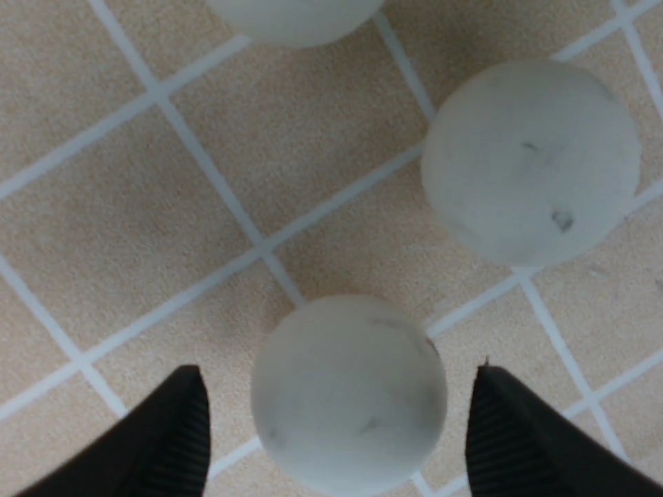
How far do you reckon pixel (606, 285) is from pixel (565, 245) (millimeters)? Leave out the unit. 50
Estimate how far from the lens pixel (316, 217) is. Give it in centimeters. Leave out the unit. 14.0
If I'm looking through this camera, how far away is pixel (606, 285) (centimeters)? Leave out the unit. 15.4
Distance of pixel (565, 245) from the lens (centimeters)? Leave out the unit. 11.2
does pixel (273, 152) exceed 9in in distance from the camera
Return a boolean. False
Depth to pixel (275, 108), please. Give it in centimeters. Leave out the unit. 13.4
